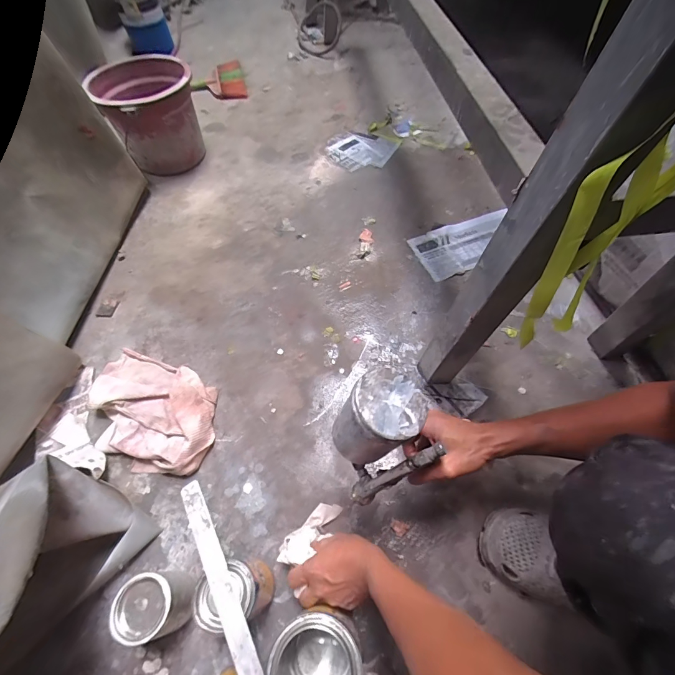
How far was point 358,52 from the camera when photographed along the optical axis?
154.8 centimetres

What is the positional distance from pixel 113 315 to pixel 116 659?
638 millimetres

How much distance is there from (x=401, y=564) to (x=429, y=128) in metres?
1.250

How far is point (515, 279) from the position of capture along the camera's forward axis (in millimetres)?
399

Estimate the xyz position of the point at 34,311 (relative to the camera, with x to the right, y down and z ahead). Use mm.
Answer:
(-584, -50, 676)

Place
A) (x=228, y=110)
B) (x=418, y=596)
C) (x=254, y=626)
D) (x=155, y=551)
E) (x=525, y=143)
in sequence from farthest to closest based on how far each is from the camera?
(x=228, y=110)
(x=155, y=551)
(x=254, y=626)
(x=525, y=143)
(x=418, y=596)

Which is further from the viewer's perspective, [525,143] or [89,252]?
[89,252]

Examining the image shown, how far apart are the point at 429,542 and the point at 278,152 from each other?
1.150 meters

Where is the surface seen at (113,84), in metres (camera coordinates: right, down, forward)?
(-0.652, -0.734, 1.018)

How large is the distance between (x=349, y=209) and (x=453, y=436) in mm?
734

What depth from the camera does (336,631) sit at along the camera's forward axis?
406 millimetres

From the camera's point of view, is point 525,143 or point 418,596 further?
point 525,143

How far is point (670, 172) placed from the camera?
286 mm

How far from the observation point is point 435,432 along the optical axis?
17.26 inches

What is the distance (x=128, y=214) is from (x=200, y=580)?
36.00 inches

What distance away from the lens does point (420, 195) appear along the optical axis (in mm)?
978

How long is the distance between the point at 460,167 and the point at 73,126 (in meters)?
0.990

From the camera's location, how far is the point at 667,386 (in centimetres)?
38.8

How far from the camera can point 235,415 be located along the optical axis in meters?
0.675

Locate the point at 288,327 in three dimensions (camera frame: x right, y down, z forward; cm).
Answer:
(-11.0, -2.3, 78.8)

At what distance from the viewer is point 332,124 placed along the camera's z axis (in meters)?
1.184

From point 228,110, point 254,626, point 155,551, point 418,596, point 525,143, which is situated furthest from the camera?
point 228,110

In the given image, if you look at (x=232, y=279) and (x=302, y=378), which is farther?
(x=232, y=279)
